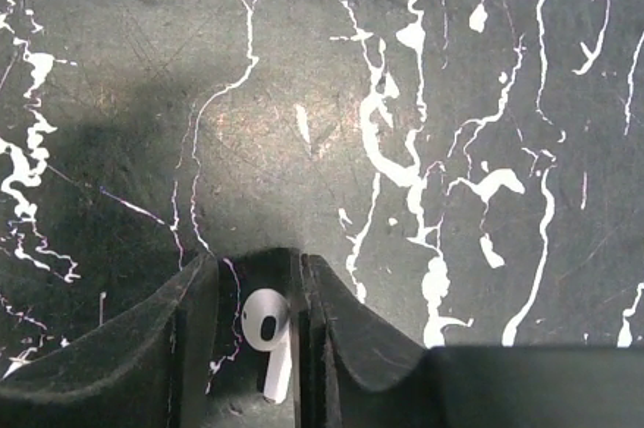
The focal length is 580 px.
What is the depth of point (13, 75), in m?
0.139
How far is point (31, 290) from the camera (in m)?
0.145
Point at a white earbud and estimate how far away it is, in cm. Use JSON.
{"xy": [263, 305], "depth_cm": 15.8}
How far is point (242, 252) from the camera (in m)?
0.156
